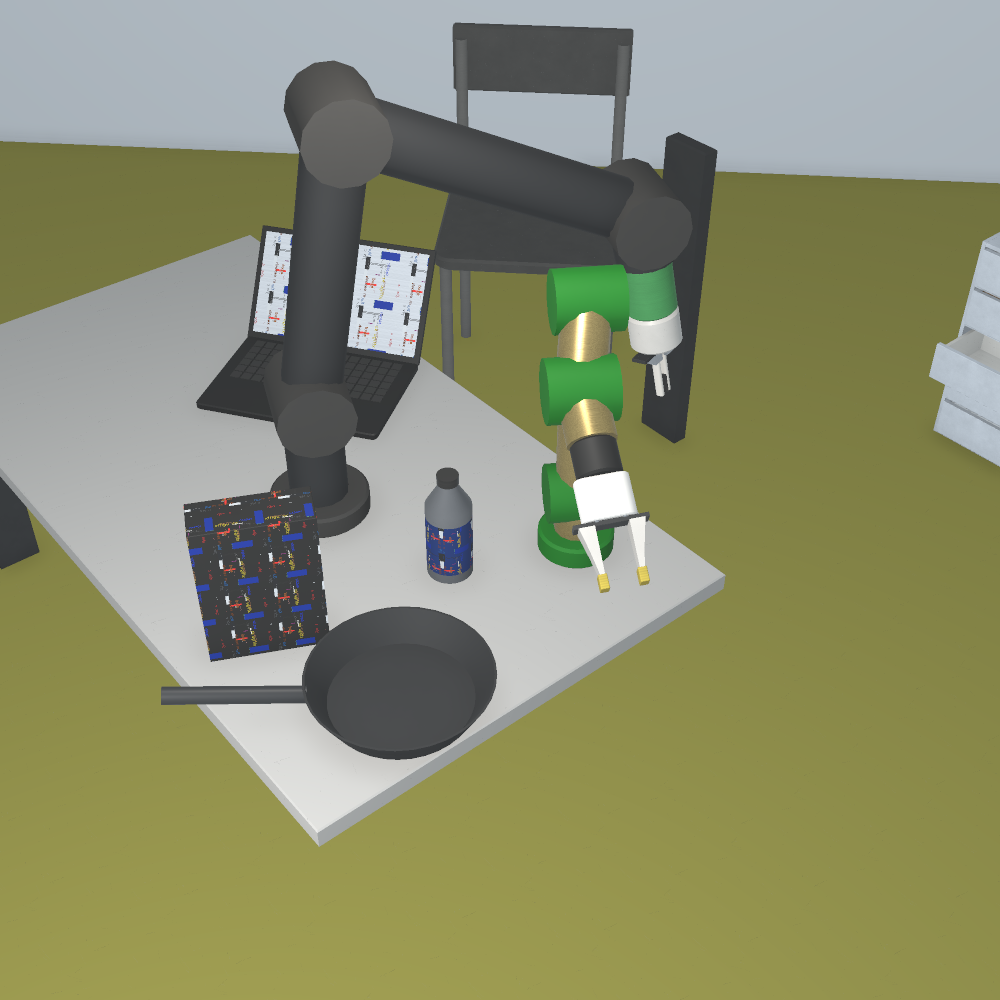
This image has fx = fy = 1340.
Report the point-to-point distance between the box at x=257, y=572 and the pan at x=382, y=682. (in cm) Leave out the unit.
21
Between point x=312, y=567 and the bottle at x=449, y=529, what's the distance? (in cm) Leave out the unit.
21
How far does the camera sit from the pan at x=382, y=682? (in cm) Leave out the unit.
169
